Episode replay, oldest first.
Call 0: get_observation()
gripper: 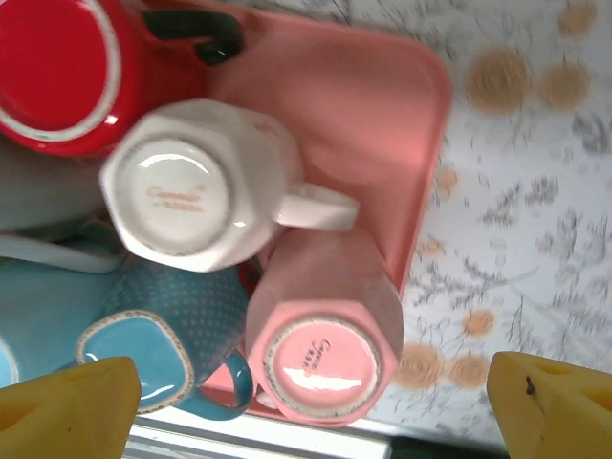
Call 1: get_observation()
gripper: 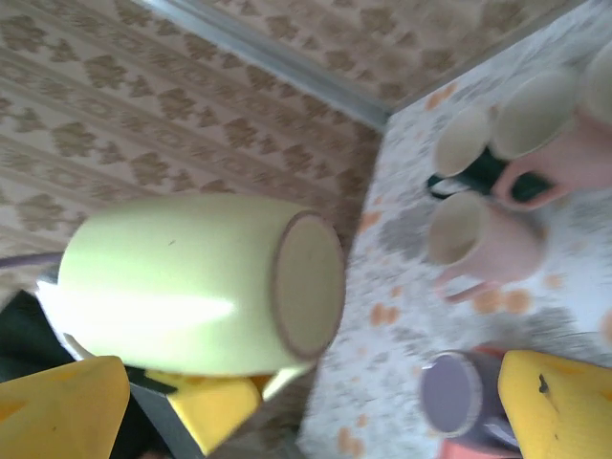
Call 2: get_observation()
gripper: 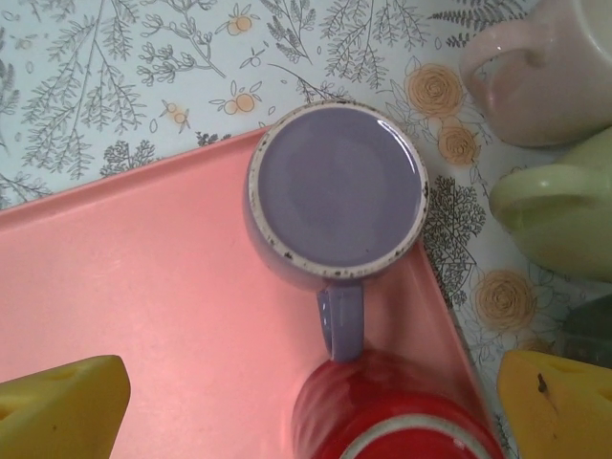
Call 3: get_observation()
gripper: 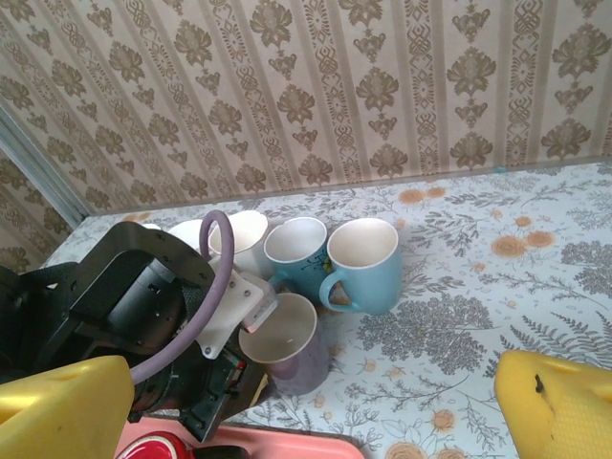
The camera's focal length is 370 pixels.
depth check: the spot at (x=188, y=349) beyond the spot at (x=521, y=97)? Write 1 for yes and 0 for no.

0

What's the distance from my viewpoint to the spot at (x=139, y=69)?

66.4cm

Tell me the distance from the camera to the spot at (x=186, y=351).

28.3cm

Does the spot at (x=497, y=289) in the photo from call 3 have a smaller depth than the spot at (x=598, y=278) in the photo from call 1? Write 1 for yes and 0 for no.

0

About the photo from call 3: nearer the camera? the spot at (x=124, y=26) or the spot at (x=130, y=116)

the spot at (x=124, y=26)

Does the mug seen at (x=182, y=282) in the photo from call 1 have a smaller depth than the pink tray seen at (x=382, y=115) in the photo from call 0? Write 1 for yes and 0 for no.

1

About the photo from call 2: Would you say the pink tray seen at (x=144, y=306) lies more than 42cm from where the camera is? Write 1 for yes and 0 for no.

0

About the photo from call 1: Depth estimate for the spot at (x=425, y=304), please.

52.8cm

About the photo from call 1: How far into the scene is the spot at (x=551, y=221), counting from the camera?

39.7cm

